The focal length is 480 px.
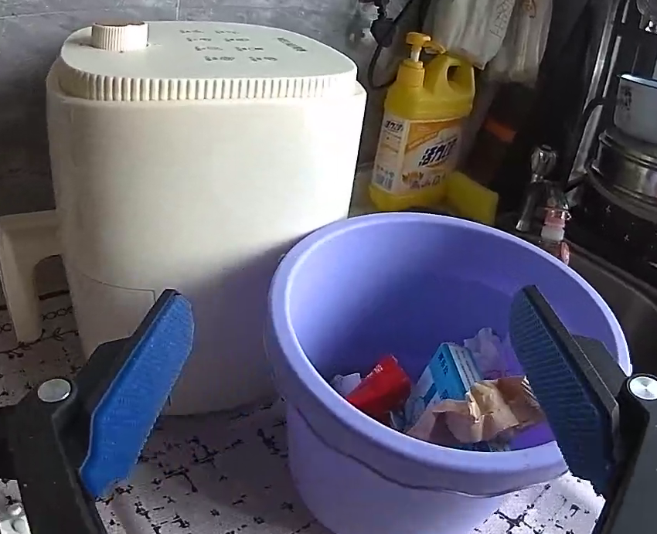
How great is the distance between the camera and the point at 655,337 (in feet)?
1.682

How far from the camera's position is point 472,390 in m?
0.243

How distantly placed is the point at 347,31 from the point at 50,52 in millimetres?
340

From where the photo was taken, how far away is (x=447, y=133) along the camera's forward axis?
23.80 inches

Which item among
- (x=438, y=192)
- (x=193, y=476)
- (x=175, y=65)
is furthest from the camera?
(x=438, y=192)

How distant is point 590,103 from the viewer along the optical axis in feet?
2.043

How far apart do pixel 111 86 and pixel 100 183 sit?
52 millimetres

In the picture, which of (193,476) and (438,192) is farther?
(438,192)

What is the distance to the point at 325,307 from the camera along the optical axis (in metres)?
0.301

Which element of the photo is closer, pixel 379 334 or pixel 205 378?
pixel 205 378

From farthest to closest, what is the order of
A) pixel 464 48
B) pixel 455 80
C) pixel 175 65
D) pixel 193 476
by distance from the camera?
pixel 455 80, pixel 464 48, pixel 193 476, pixel 175 65

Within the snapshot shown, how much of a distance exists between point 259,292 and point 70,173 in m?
0.132

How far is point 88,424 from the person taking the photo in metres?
0.074

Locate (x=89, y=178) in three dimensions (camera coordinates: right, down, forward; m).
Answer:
(-0.125, -0.041, 0.223)

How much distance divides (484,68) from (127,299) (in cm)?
54.7

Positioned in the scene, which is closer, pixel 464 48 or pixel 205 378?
pixel 205 378

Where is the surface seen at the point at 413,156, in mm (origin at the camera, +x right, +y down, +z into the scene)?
(109, -140, 590)

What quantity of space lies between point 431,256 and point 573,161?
48.4 cm

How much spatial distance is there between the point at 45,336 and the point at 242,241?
0.253 metres

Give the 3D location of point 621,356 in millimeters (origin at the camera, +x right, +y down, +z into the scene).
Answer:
(151, 55, 215)

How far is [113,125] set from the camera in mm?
204

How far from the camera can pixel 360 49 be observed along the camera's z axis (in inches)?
21.16

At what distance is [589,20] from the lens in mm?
581
